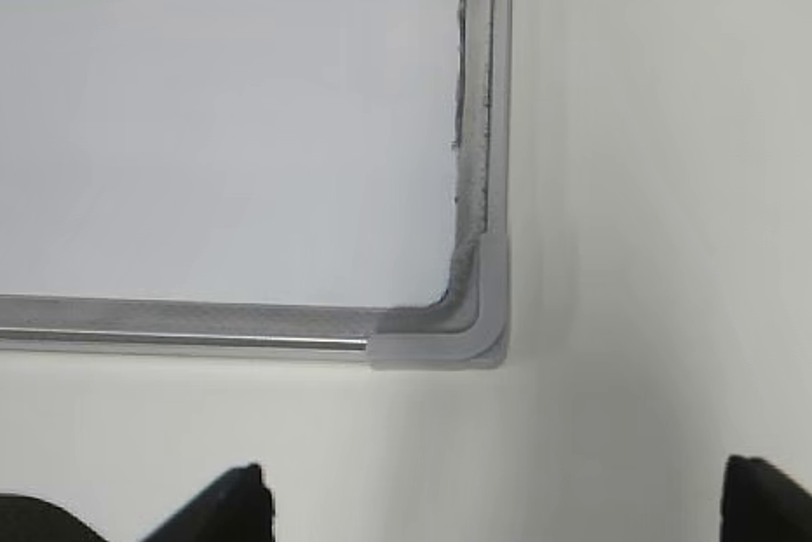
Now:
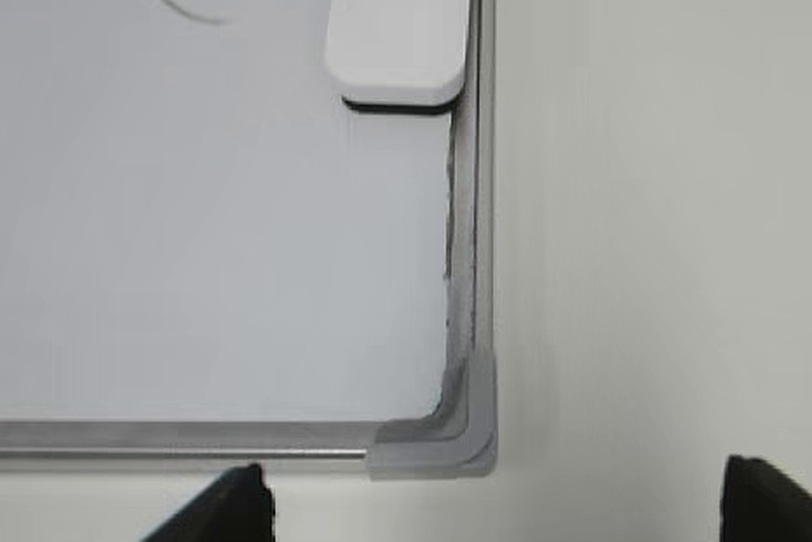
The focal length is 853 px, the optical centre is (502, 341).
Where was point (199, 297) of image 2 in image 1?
[179, 159]
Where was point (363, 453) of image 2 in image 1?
[363, 344]
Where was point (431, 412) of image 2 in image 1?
[438, 299]
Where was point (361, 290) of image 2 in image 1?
[361, 157]
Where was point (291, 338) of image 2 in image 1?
[284, 211]
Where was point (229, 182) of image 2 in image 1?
[208, 23]
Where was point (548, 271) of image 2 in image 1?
[570, 140]
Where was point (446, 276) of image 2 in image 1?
[456, 145]
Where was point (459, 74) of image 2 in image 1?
out of view
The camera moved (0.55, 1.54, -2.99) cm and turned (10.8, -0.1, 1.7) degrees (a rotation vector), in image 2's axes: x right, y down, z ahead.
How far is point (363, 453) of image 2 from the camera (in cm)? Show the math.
Match in image 1: (363, 344)
Lens distortion: small
With the camera's turn undone = (363, 344) rotated by (-10.8, 0.1, -1.7) degrees = (364, 511)
Shift in y = 511 - 453 = 58 px
Pixels from centre = 511 - 341 = 170 px
Depth = (focal length * move down - pixels from centre * move ahead) / shift = (853 * 1.54 - 170 * (-2.99)) / 58 = (1313.62 - (-508.3)) / 58 = 1821.92 / 58 = 31.4 cm
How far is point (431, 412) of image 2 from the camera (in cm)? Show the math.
Match in image 1: (438, 299)
Lens distortion: small
With the camera's turn undone = (438, 299) rotated by (-10.8, 0.1, -1.7) degrees = (440, 462)
Shift in y = 462 - 412 = 50 px
Pixels from centre = 462 - 341 = 121 px
Depth = (focal length * move down - pixels from centre * move ahead) / shift = (853 * 1.54 - 121 * (-2.99)) / 50 = (1313.62 - (-361.79)) / 50 = 1675.41 / 50 = 33.5 cm
